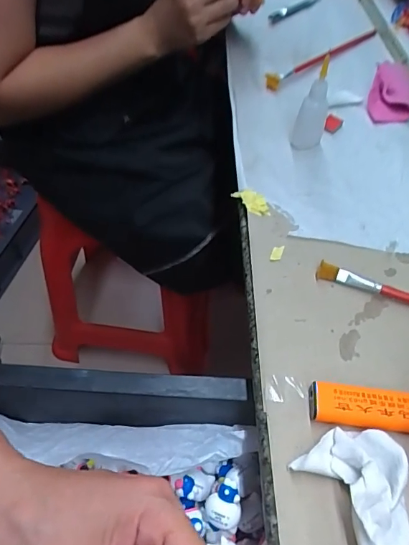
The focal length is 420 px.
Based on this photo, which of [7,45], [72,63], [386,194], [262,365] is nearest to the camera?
[262,365]

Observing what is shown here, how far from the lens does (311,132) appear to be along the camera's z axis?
438mm

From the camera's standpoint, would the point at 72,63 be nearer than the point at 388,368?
No

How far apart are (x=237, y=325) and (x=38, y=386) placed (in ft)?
2.488

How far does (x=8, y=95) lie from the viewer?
19.31 inches

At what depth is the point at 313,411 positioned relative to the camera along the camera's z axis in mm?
264

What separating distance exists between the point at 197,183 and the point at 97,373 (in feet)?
1.134

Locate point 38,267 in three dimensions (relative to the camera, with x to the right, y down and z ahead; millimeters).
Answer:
(-427, -14, 1091)

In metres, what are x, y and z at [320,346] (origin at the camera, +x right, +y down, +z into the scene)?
(0.081, 0.051, 0.296)

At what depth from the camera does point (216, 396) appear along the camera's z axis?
30.4cm

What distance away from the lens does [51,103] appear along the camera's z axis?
0.542m

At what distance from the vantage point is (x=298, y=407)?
26.8 centimetres

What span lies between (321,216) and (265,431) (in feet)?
0.643

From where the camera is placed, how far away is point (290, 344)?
297 millimetres

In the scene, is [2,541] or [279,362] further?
[279,362]

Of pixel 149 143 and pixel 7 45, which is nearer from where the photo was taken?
pixel 7 45

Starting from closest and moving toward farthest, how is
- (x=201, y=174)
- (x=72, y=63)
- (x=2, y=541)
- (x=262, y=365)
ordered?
(x=2, y=541)
(x=262, y=365)
(x=72, y=63)
(x=201, y=174)

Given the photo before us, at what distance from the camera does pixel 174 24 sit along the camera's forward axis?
494mm

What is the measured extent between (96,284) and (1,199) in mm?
429

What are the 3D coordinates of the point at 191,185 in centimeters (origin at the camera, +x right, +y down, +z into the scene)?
(-1.7, -12.0, 58.2)

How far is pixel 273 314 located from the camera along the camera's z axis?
0.311 meters

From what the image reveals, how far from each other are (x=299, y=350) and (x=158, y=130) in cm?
42.7

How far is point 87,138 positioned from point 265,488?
0.494 metres
